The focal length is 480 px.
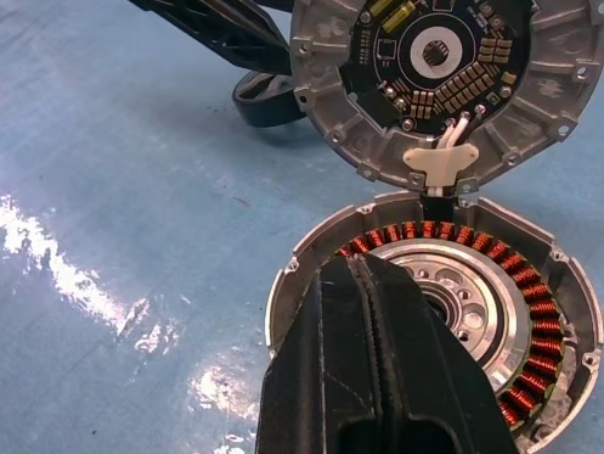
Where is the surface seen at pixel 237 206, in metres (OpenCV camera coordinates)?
(-0.030, -0.010, 0.222)

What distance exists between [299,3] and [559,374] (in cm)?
12.4

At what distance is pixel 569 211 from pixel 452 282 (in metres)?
0.072

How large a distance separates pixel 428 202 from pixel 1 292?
190 millimetres

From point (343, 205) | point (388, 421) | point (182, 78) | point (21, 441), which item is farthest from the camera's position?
point (182, 78)

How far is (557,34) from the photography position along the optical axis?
0.126m

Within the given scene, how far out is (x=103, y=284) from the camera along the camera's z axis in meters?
0.206

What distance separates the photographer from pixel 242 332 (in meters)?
0.177

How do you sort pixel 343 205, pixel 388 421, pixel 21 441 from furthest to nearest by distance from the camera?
1. pixel 343 205
2. pixel 21 441
3. pixel 388 421

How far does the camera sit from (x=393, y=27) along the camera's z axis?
0.137 meters

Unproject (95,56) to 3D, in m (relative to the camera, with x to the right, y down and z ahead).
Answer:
(-0.157, -0.130, 0.358)

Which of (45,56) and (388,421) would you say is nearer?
(388,421)

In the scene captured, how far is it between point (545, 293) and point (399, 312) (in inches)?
3.13

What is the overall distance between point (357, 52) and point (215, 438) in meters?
0.129

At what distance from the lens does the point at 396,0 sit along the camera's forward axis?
0.134m

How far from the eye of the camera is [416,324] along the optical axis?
0.074m

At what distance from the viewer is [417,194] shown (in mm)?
161

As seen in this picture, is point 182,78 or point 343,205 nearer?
point 343,205

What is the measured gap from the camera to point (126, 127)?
0.285 metres

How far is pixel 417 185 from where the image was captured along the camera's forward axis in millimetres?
157

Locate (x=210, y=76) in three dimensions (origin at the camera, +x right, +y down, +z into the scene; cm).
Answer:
(-5.9, -9.7, 30.5)

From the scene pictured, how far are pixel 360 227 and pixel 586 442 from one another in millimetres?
89

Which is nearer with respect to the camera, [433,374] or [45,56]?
[433,374]
